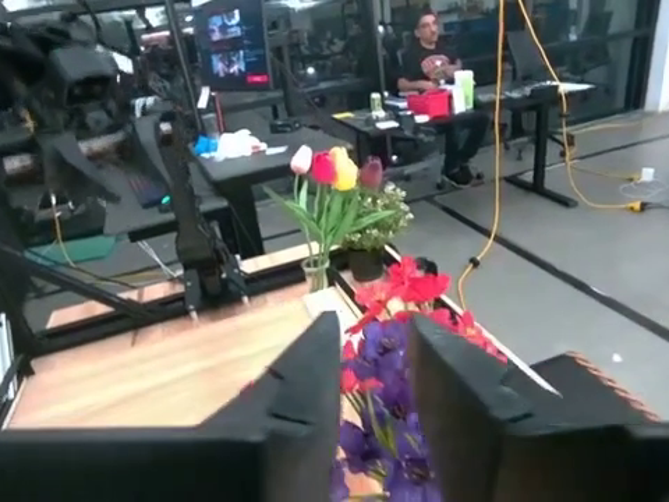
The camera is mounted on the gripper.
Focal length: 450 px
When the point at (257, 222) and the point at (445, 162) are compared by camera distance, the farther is the point at (445, 162).
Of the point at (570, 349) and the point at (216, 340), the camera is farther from the point at (570, 349).
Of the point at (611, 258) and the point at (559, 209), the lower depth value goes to the point at (611, 258).
